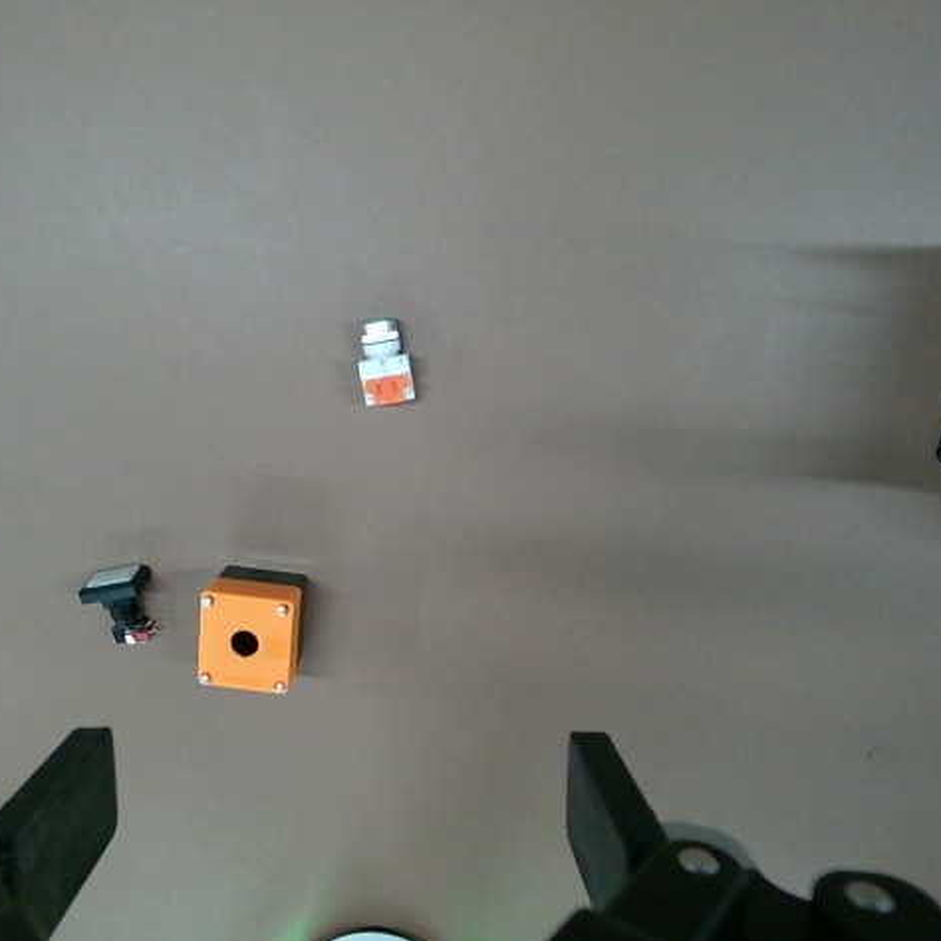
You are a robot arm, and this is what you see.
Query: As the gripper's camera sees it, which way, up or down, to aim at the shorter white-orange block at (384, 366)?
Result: up
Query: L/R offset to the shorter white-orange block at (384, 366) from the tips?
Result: 0.6 cm right
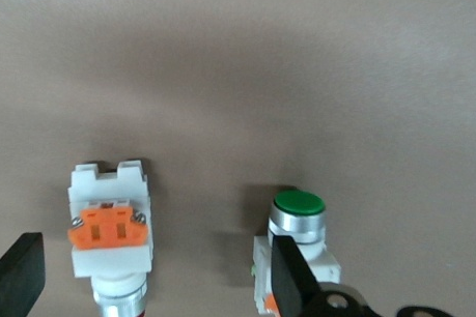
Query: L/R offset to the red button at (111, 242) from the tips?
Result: 2.3 cm left
